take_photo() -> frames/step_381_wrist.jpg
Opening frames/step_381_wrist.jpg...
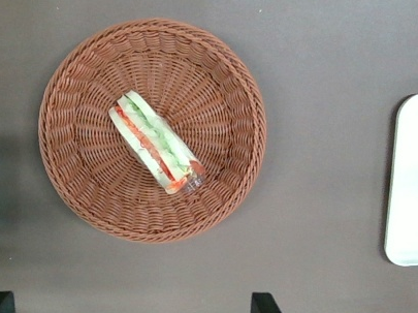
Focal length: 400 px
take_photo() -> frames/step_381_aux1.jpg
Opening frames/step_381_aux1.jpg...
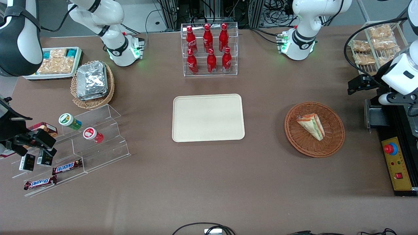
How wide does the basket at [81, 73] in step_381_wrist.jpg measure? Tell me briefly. About 11.6 in.
